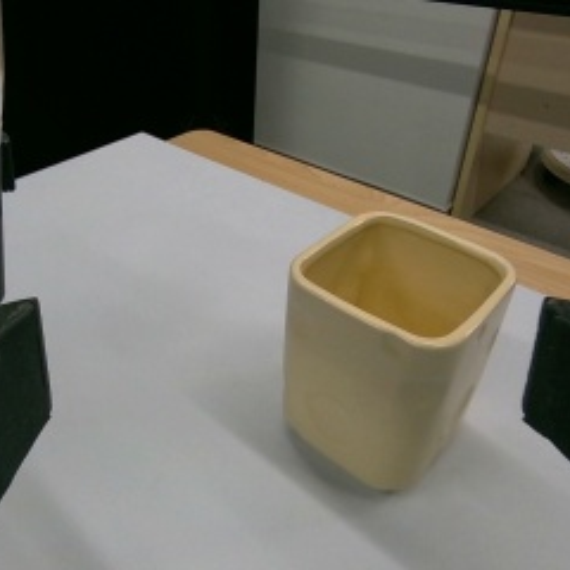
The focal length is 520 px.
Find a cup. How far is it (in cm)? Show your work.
Location: (397, 290)
Opposite edges: (330, 460), (424, 224)
Span in pixels = sqrt((424 - 330)**2 + (460 - 224)**2) = 254 px
Physical span ~ 12.8 cm
Distance = focal length * physical span / span in pixels = 520 * 12.8 / 254 = 26.2 cm
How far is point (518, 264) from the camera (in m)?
0.439
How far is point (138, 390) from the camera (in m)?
0.317
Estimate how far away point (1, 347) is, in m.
0.074
